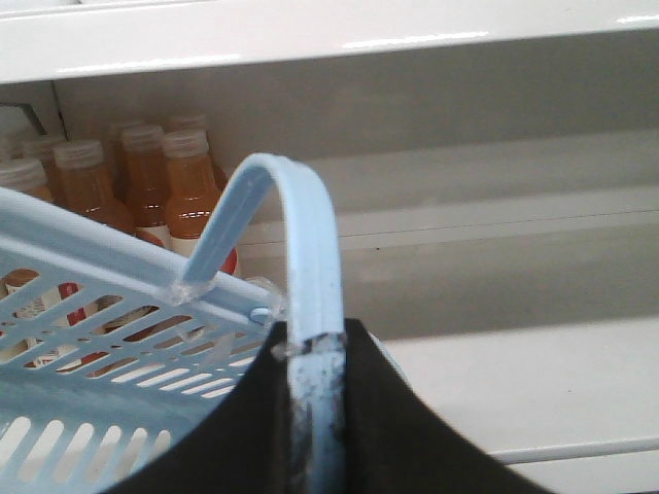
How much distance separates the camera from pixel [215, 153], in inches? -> 23.9 in, roughly.
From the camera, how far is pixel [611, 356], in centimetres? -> Approximately 44.0 cm.
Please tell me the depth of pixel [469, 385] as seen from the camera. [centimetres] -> Estimated at 41.4 cm.
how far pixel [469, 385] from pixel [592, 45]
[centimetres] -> It's about 39.7 cm.
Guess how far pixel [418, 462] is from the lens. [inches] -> I'd say 2.4 in.
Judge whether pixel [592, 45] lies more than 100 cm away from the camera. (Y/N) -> N
